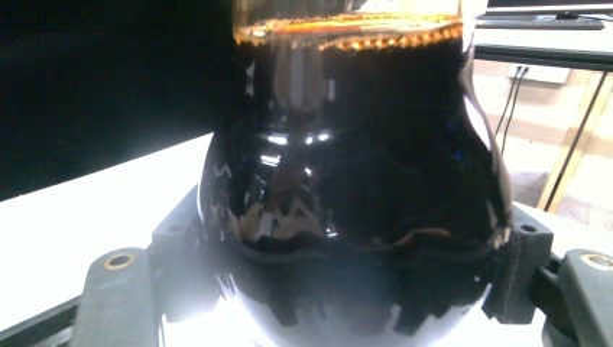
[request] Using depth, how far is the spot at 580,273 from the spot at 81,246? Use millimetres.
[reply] Best guess: 392 millimetres.
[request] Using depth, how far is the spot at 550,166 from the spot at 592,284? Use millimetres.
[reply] Best guess: 1506 millimetres.
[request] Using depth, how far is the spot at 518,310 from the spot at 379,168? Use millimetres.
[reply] Best guess: 61 millimetres.
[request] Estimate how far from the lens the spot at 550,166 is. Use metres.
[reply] Roughly 1.249 metres.
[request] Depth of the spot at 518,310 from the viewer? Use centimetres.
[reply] Estimated at 7.9 centimetres.
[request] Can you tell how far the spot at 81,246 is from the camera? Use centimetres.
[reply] I'd say 32.3 centimetres.
